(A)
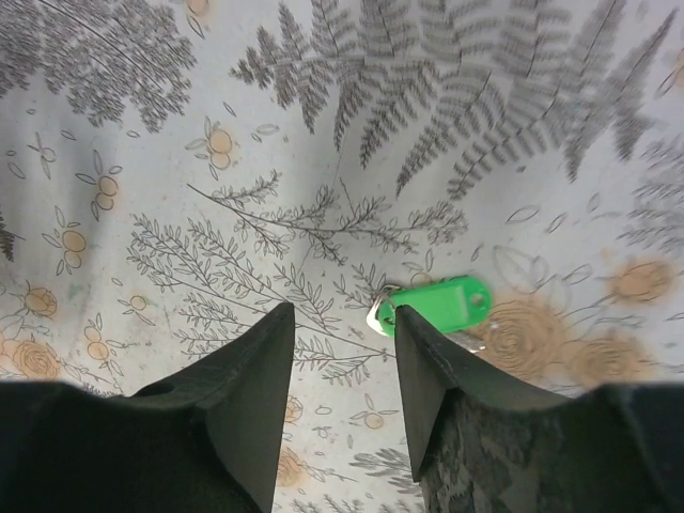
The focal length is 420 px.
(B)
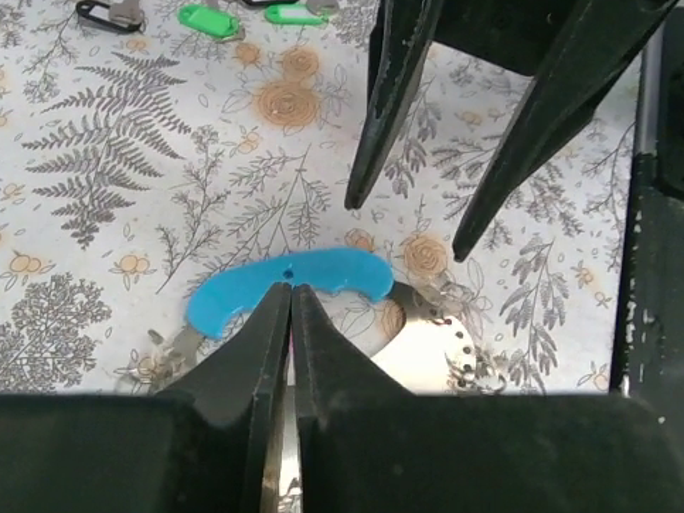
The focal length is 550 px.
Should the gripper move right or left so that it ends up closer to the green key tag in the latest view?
left
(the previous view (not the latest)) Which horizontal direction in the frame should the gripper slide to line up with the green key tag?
right
